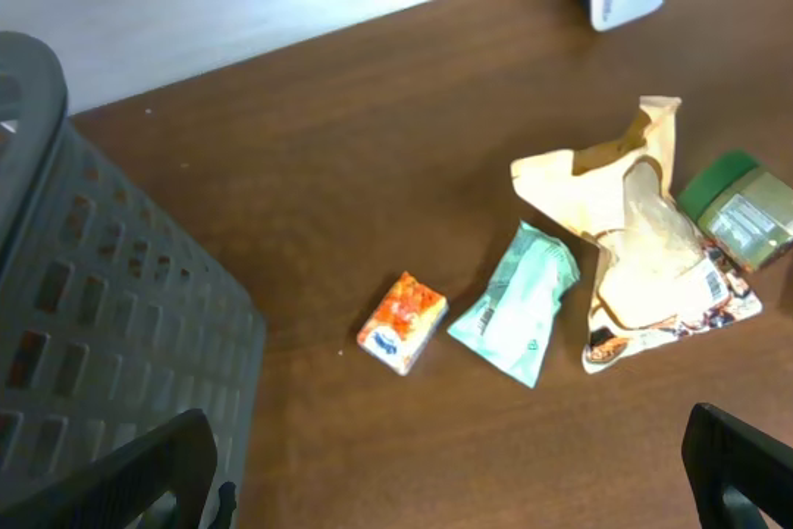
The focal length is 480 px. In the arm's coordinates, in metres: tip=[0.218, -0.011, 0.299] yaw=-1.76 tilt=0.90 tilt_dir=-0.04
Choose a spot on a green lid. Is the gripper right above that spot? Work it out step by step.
Green lid: pixel (736, 162)
Spot straight below the gripper: (522, 471)
Gap right in the image ≈ 0.184 m
Gap up in the image ≈ 0.221 m
Image right, in the arm's axes = (cos(yaw), sin(yaw)) = (cos(-1.76), sin(-1.76)) = (-0.188, -0.982)
Image up, in the arm's axes = (-sin(yaw), cos(yaw)) = (0.982, -0.188)
Move = gap right * image right + gap up * image up = 0.184 * (-0.188, -0.982) + 0.221 * (0.982, -0.188) = (0.182, -0.222) m
Target = tip + move = (0.218, -0.011) + (0.182, -0.222) = (0.400, -0.233) m
Length of the move = sqrt(0.182^2 + (-0.222)^2) = 0.287 m
Lined up (within 0.02 m)? 0.287 >= 0.02, so no
